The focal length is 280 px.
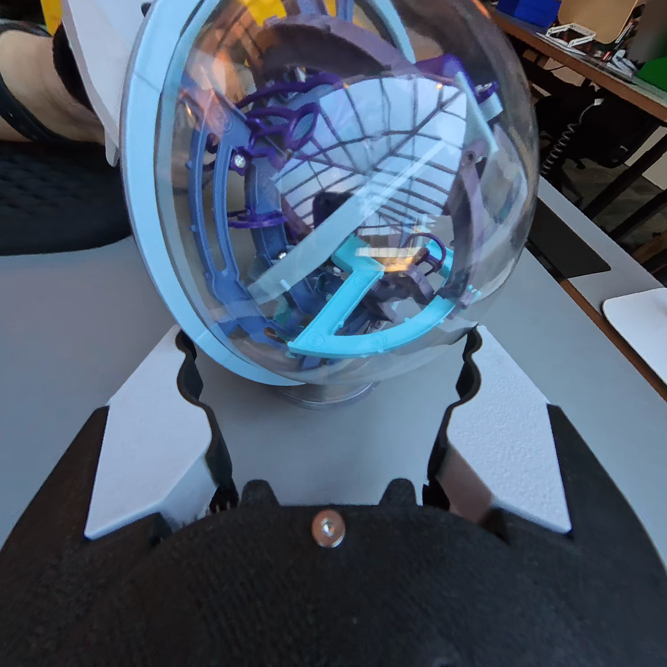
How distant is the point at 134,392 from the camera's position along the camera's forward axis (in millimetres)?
84

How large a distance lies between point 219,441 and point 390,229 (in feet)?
0.243

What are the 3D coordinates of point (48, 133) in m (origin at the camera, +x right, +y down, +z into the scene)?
(-0.215, -0.150, 0.211)

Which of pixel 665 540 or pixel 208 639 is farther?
pixel 665 540

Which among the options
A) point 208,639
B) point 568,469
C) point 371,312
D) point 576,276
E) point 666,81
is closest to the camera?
point 208,639

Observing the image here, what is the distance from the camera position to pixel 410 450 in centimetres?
18.2

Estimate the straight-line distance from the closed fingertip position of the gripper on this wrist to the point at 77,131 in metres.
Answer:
0.242

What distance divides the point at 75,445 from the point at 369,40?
127 millimetres

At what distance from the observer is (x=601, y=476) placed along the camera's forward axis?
0.204 ft

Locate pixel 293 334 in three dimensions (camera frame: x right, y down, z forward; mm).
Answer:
(-13, 0, 94)

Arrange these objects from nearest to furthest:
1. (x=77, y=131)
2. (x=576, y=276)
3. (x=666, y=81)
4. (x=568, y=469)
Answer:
(x=568, y=469) < (x=77, y=131) < (x=576, y=276) < (x=666, y=81)

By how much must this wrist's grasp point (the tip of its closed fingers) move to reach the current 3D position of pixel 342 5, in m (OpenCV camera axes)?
(0.004, -0.074, -0.079)

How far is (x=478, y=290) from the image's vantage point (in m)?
0.094

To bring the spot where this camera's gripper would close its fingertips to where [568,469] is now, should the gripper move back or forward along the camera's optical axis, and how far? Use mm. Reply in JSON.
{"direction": "back", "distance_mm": 90}

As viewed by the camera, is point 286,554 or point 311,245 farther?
point 311,245

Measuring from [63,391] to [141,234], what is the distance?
0.462 ft

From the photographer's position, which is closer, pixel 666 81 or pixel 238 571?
pixel 238 571

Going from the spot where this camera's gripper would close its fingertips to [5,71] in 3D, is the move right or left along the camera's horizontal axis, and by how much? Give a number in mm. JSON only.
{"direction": "left", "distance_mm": 202}

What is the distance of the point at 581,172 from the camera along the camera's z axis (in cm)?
259.5

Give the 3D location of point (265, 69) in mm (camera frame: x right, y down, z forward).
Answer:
(-18, -70, 75)

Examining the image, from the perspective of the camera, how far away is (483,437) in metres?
0.071

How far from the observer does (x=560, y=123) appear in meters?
1.450

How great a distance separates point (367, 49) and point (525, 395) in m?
0.104

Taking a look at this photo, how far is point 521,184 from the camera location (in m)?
0.086

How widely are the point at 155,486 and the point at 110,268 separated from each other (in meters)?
0.206

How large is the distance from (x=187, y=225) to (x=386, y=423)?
16.1 centimetres

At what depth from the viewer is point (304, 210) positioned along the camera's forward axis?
0.079 metres
